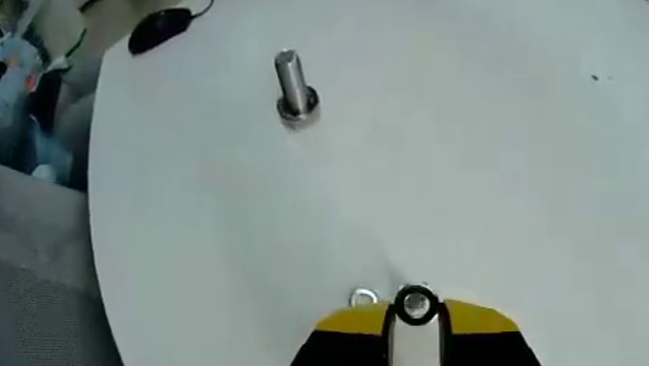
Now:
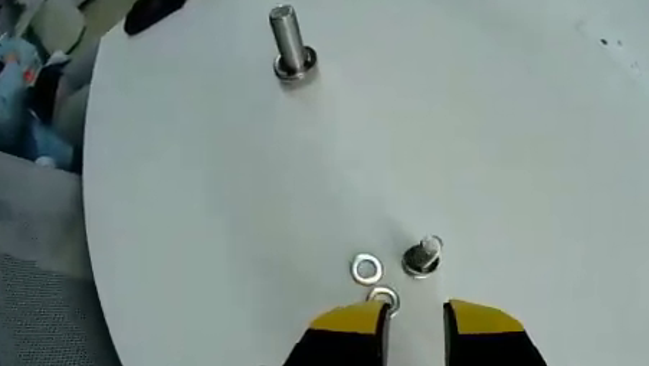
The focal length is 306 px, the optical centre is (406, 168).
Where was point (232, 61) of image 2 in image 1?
[235, 93]
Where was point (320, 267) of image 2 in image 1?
[319, 299]
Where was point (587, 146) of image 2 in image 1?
[574, 185]
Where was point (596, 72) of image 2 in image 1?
[587, 109]
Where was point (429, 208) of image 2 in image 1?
[421, 247]
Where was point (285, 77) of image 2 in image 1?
[288, 117]
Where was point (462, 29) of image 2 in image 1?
[458, 68]
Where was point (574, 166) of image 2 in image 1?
[561, 205]
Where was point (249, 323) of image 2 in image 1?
[253, 348]
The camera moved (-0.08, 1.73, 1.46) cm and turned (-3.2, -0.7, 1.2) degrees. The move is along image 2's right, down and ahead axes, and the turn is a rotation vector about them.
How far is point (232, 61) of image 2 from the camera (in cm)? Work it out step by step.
Same point in image 1: (235, 93)
Lens distortion: too large to triangulate
Estimated depth ≈ 24.0 cm
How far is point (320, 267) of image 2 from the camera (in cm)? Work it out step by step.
Same point in image 1: (319, 299)
Lens distortion: too large to triangulate
Estimated depth ≈ 17.2 cm
